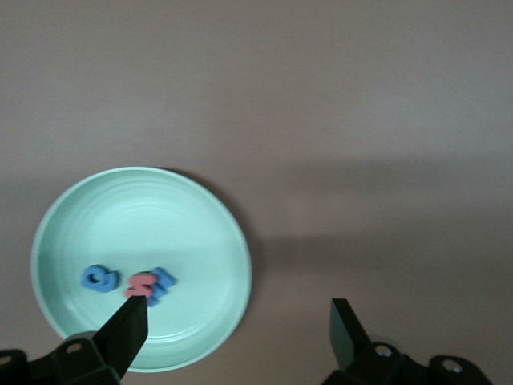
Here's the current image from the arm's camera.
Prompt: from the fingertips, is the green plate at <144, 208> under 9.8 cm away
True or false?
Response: False.

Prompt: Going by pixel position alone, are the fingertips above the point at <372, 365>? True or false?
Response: True.

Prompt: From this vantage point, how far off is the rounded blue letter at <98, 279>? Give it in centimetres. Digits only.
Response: 30.6

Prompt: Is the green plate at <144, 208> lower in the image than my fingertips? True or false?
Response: False.

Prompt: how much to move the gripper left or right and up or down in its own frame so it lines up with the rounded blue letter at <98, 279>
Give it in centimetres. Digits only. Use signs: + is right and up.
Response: -14.9, -3.3

